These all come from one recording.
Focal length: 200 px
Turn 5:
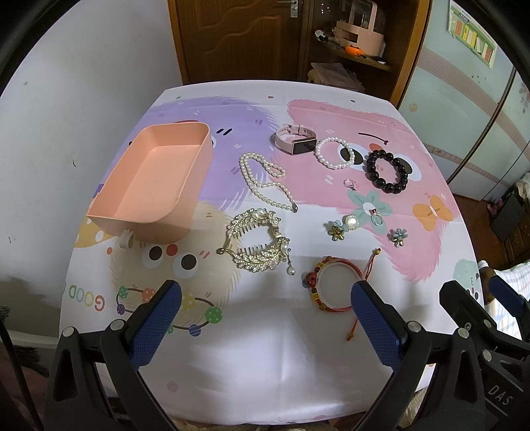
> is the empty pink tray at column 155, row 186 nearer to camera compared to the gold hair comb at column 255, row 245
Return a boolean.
False
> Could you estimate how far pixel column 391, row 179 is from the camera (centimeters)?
Roughly 28 centimetres.
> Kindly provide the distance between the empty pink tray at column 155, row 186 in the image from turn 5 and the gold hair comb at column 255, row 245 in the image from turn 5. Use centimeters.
Roughly 17 centimetres.
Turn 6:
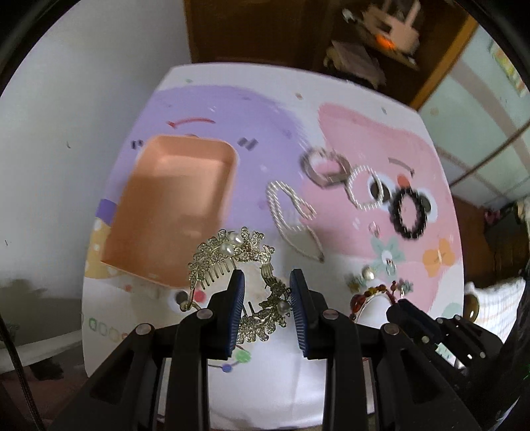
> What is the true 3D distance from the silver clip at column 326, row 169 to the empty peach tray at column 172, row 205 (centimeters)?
Roughly 22 centimetres.
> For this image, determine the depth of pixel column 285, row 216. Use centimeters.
Roughly 26 centimetres.
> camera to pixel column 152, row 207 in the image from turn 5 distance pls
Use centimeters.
Roughly 24 centimetres.
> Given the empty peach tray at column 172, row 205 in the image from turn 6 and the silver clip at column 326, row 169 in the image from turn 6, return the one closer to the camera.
The empty peach tray.
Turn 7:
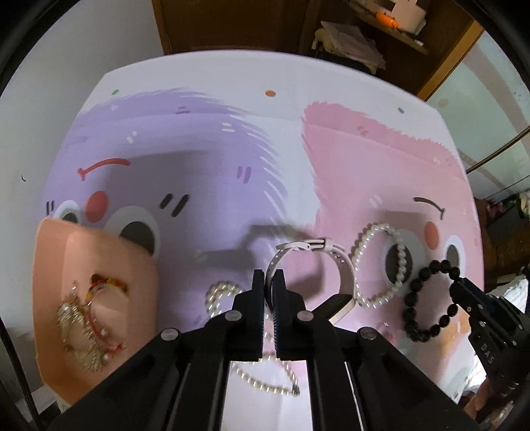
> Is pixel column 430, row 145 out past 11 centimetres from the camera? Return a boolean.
True
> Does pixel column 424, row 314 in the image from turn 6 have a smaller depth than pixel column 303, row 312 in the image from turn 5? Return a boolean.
True
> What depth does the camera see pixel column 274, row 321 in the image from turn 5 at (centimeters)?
Roughly 18 centimetres.
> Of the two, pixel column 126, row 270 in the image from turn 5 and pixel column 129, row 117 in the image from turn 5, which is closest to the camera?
Pixel column 126, row 270 in the image from turn 5.
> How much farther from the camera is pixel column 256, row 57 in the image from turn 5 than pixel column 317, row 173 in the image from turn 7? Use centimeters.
87 centimetres.
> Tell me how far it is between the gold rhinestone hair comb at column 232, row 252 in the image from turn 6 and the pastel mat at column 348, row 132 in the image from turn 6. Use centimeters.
Roughly 31 centimetres.
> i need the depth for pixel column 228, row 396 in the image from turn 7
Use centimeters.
Roughly 13 centimetres.
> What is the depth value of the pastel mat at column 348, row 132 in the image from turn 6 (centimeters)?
Roughly 32 centimetres.
